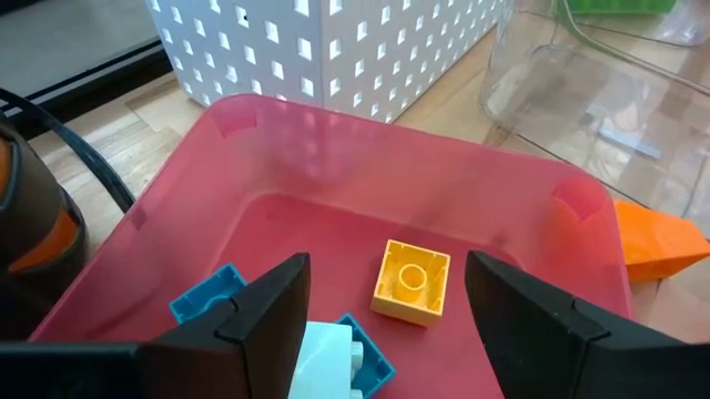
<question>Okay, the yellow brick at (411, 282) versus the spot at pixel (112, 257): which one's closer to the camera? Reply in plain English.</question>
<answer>Of the spot at pixel (112, 257) and the yellow brick at (411, 282), the one nearer the lens is the spot at pixel (112, 257).</answer>
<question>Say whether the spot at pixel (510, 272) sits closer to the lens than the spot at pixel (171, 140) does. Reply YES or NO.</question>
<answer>YES</answer>
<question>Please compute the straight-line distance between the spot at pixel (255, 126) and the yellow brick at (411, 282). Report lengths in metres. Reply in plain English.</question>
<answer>Straight-line distance, the spot at pixel (255, 126) to the yellow brick at (411, 282): 0.112 m.</answer>
